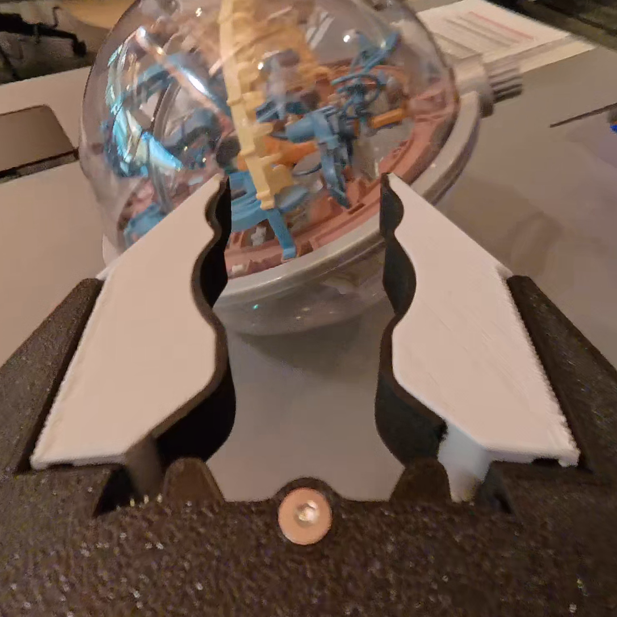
How much farther off is the spot at pixel (579, 60) than the grey table at (590, 299)?
A) 129 mm B) 235 mm
B) 235 mm
Would you say the spot at pixel (422, 383) is behind the spot at pixel (413, 118), depth-wise, from the camera's view?
A) Yes B) No
B) No
How far do you reckon the grey table at (590, 299) is from the spot at pixel (579, 60)?
A) 150 mm B) 433 mm C) 255 mm
B) 433 mm
Estimate the camera's range to the spot at pixel (98, 125).
A) 183 mm B) 127 mm
A) 183 mm
Is the spot at pixel (273, 150) nearer the camera than the spot at pixel (576, 418), or is it the reverse?
A) the spot at pixel (576, 418) B) the spot at pixel (273, 150)
A) the spot at pixel (576, 418)
